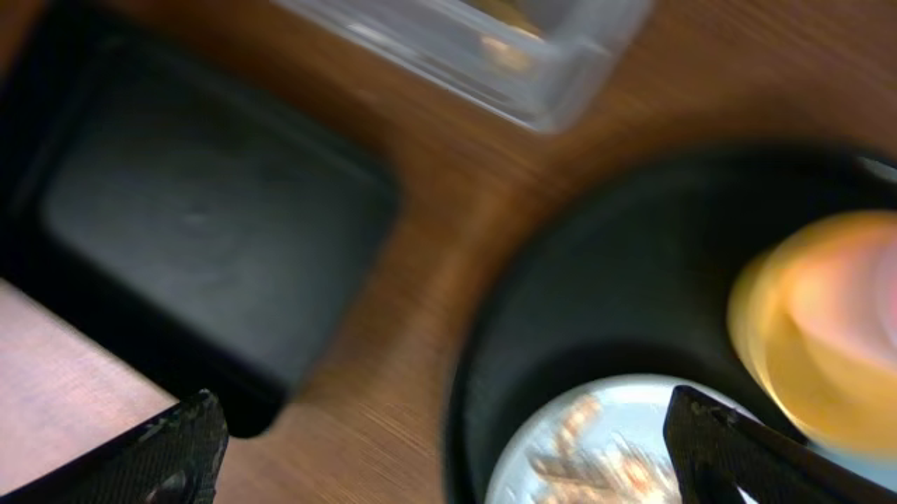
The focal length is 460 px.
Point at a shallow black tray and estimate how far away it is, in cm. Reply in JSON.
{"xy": [198, 212], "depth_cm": 31.5}
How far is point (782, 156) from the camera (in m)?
0.28
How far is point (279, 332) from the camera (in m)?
0.31
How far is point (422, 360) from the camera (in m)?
0.30
